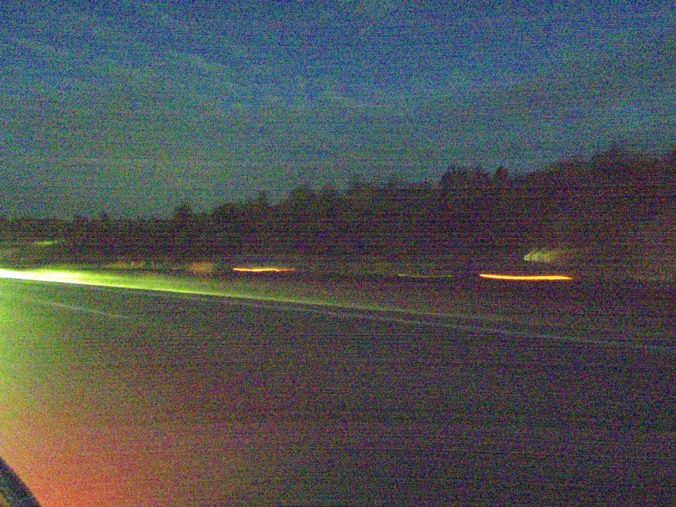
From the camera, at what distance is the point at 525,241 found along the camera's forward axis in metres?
35.0

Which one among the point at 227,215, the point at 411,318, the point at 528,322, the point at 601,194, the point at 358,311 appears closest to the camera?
the point at 528,322

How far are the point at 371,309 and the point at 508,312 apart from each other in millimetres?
3594

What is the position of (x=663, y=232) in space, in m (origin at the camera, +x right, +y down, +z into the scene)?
(21.99, -1.37, 29.15)

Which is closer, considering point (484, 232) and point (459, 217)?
point (484, 232)

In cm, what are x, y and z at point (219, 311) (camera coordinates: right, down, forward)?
(-329, 155, 1156)

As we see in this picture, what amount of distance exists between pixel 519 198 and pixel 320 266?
2444 cm

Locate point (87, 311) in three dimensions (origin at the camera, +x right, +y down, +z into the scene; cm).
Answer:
(-722, 162, 1196)

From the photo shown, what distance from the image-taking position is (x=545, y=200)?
1371 inches

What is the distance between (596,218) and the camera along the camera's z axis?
30.3 meters

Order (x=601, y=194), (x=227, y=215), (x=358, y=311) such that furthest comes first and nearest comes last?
1. (x=227, y=215)
2. (x=601, y=194)
3. (x=358, y=311)

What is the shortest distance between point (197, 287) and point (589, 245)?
27201 millimetres

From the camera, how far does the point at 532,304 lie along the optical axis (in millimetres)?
8959

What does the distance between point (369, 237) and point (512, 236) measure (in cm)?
1376

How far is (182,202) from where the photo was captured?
76002 millimetres

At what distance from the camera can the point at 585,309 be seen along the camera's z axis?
8335mm

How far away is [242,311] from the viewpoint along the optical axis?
1149 cm

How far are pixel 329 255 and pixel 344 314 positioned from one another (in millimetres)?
35910

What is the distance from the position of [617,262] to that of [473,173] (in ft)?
104

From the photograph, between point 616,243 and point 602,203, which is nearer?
point 616,243

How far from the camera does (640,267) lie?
27.3 metres

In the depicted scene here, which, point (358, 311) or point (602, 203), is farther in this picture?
point (602, 203)

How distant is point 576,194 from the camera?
120 feet
